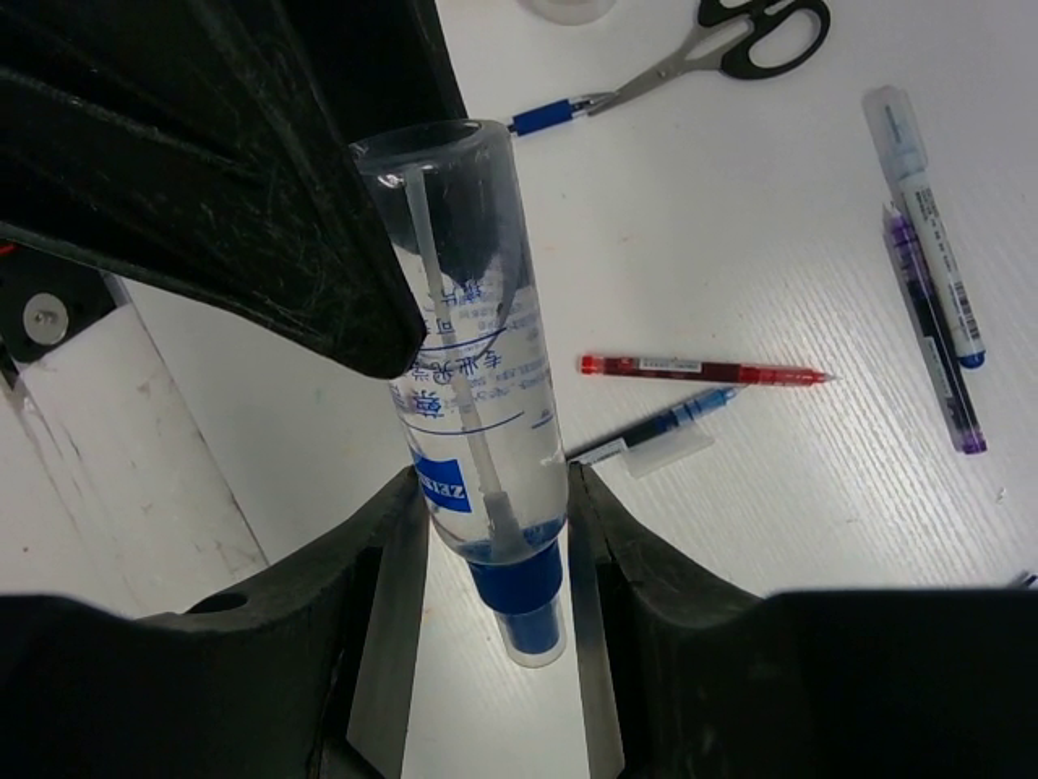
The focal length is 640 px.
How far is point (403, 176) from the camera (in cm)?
9.7
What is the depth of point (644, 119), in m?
0.314
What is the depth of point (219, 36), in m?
0.079
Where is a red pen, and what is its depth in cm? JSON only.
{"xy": [592, 365], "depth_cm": 32.0}
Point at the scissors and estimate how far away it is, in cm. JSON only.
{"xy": [719, 23], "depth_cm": 30.5}
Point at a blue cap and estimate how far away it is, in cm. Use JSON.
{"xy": [521, 591], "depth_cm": 13.8}
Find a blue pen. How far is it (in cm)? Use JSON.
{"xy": [698, 406], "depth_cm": 31.2}
